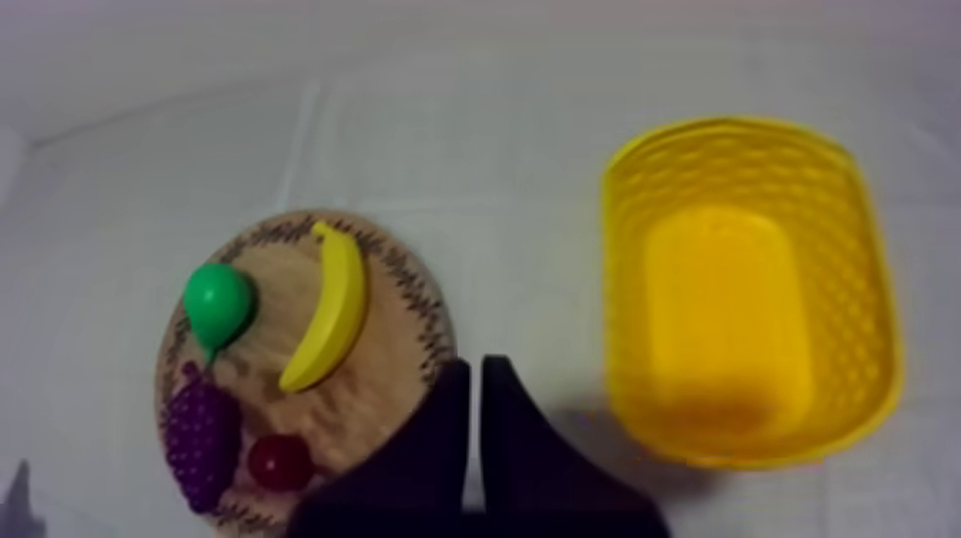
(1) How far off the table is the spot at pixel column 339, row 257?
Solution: The spot at pixel column 339, row 257 is 1.7 in above the table.
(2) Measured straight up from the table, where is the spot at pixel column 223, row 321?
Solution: Measured up from the table, the spot at pixel column 223, row 321 is at 1.6 in.
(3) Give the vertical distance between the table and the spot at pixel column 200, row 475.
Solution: The spot at pixel column 200, row 475 is 1.7 in above the table.
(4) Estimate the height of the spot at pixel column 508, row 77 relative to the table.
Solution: Relative to the table, the height of the spot at pixel column 508, row 77 is 0.0 in.
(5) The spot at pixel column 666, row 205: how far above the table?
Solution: Relative to the table, the height of the spot at pixel column 666, row 205 is 0.8 in.
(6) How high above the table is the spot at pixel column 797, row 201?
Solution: Measured up from the table, the spot at pixel column 797, row 201 is at 1.5 in.
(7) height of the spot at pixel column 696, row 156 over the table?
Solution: Measured up from the table, the spot at pixel column 696, row 156 is at 2.8 in.
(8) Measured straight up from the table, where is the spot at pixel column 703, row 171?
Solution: Relative to the table, the height of the spot at pixel column 703, row 171 is 2.0 in.
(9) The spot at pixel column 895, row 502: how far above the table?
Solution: Measured up from the table, the spot at pixel column 895, row 502 is at 0.0 in.
